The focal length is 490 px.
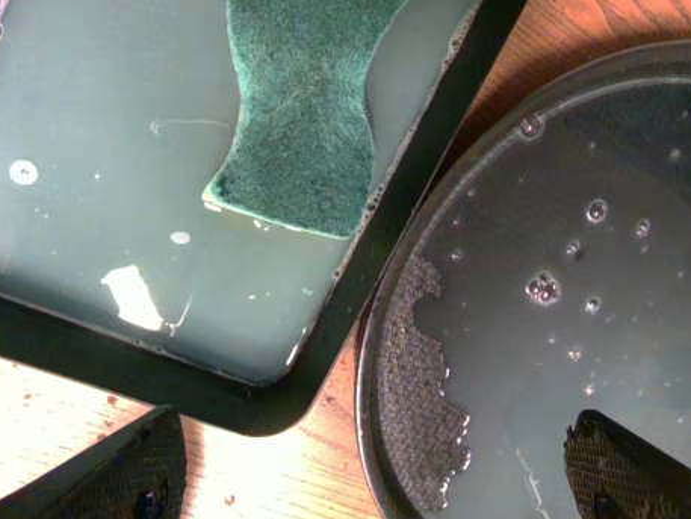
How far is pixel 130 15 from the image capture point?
0.21 meters

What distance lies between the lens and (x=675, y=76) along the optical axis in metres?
0.25

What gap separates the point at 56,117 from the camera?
21.4 cm

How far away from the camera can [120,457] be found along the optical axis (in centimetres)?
7.5

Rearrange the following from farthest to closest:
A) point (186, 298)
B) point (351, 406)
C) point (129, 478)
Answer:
1. point (351, 406)
2. point (186, 298)
3. point (129, 478)

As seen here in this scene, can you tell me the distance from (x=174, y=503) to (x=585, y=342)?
0.855 feet

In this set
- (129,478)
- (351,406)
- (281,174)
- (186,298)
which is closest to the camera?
(129,478)

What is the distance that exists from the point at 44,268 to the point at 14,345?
3.8cm

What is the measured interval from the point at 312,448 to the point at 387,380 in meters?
0.06

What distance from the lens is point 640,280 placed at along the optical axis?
0.28 metres

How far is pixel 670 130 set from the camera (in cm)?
26.1

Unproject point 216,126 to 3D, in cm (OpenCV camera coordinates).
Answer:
(-5.7, -5.9, 22.4)

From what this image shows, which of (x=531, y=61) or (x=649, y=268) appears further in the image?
(x=649, y=268)

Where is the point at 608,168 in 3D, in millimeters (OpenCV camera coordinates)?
(145, -50, 261)

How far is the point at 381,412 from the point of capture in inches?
10.85

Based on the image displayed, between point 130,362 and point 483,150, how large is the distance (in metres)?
0.20

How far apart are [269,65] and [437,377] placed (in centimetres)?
18.4

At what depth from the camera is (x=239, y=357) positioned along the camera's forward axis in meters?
0.25

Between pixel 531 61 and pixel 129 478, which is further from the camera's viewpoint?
pixel 531 61

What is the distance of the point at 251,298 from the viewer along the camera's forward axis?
246 mm

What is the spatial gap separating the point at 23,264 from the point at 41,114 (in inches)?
2.59

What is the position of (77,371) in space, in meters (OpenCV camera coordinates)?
(-0.110, 0.046, 0.210)

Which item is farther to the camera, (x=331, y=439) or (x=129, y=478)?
(x=331, y=439)
